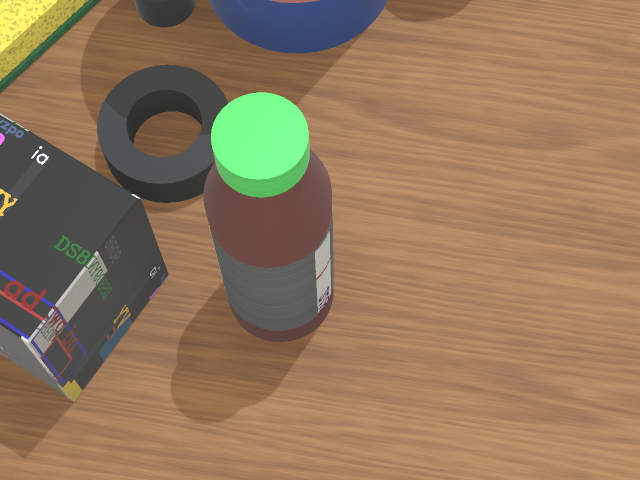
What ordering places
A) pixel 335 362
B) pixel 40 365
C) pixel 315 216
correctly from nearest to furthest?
1. pixel 315 216
2. pixel 40 365
3. pixel 335 362

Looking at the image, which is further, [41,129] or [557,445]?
[41,129]

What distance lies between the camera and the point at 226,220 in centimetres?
39.5

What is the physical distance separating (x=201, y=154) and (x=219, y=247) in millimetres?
92

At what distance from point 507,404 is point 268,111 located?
173 mm

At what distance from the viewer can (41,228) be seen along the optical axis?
426 millimetres

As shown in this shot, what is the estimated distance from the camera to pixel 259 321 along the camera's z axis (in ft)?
1.537

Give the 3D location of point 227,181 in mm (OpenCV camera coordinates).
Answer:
(-29, -18, 376)

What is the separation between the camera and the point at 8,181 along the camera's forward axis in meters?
0.433

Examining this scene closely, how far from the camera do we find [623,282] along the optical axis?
49.7 centimetres

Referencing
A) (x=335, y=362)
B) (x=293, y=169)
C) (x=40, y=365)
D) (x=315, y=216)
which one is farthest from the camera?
(x=335, y=362)

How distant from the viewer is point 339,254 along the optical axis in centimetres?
50.4

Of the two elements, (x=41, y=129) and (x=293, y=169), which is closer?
(x=293, y=169)

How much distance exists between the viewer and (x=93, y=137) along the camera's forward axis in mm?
527

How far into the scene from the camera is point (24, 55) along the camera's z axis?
0.532 m

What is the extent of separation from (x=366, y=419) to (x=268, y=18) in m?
0.176

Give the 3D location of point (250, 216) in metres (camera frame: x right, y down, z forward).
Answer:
(-0.022, -0.008, 0.388)

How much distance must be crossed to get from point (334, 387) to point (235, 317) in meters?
0.049

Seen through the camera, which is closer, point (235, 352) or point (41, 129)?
point (235, 352)

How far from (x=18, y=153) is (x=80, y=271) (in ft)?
0.174

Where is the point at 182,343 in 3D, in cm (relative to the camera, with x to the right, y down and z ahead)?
(-5.6, 4.2, 49.0)

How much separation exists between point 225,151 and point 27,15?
0.636 ft

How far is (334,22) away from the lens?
0.524 meters
